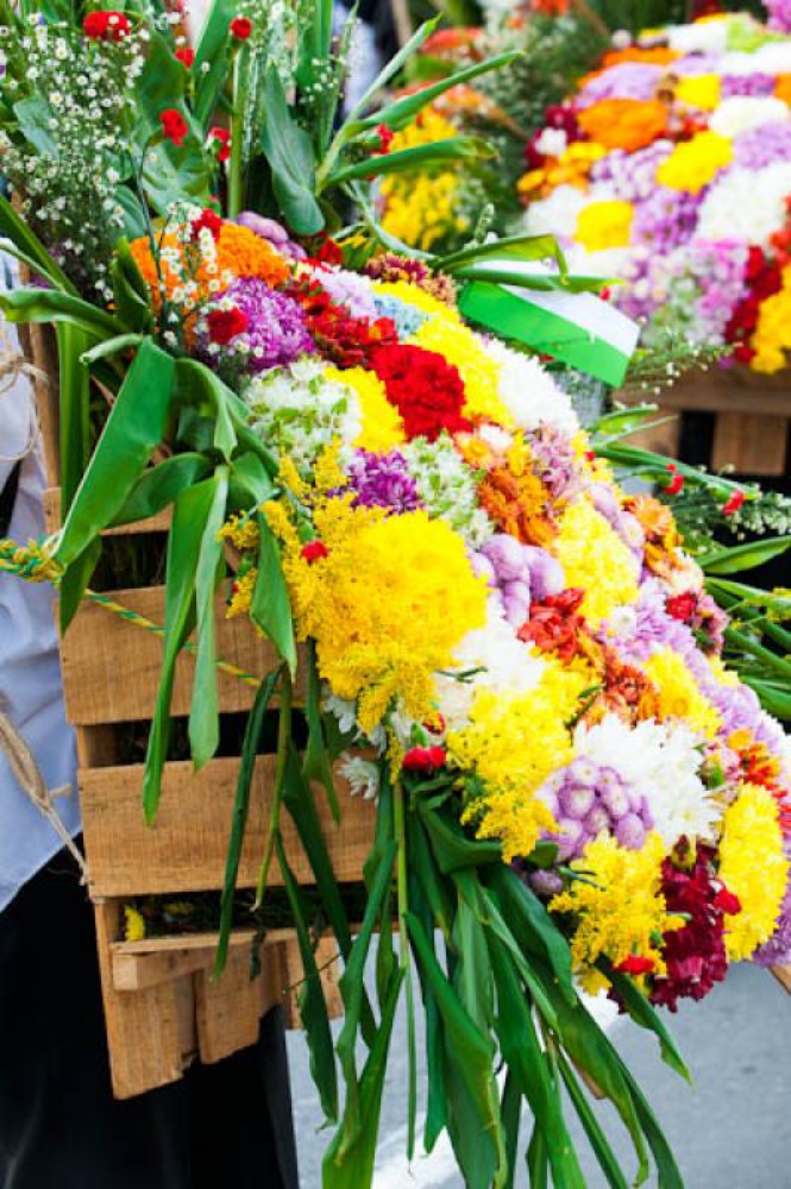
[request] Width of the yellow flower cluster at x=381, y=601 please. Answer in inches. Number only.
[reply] 7.1
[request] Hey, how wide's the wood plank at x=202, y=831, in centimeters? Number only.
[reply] 10.3
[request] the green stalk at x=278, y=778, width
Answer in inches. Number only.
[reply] 0.3
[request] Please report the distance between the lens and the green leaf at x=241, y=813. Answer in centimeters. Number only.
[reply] 189.2
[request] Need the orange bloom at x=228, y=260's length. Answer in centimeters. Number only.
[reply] 11.8
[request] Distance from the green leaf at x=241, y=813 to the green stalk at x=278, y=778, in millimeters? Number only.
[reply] 42
